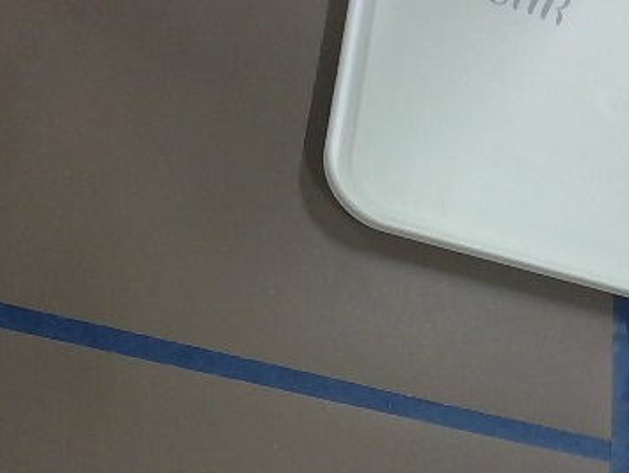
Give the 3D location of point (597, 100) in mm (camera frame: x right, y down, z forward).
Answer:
(148, -71, 441)

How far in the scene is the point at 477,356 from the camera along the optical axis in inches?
14.59

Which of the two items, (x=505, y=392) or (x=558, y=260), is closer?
(x=505, y=392)

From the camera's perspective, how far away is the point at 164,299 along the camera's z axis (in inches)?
13.35

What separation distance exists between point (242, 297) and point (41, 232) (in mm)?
86

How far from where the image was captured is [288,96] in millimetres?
392

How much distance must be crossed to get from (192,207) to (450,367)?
0.437 ft

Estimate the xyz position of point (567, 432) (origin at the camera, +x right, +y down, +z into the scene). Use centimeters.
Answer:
(11.4, 8.9, 36.9)

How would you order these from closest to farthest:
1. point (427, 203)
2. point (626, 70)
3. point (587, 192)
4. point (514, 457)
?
1. point (514, 457)
2. point (427, 203)
3. point (587, 192)
4. point (626, 70)

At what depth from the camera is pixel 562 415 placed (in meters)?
0.372

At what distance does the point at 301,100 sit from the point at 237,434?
15.9 cm

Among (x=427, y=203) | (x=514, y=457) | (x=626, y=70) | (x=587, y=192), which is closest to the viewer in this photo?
(x=514, y=457)

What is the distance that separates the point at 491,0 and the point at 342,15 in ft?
0.279

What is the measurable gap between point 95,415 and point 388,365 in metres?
0.125

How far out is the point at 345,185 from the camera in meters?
0.373

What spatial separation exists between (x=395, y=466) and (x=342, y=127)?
0.155 meters

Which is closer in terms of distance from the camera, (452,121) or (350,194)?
(350,194)

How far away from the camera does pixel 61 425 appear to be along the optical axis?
0.309 metres

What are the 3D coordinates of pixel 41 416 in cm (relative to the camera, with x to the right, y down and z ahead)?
(-10.4, 6.8, 30.8)

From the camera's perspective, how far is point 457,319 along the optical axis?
37.4 centimetres

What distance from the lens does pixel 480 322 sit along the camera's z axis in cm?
37.7

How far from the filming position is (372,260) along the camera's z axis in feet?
1.225

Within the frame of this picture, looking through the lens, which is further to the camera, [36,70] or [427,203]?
[427,203]
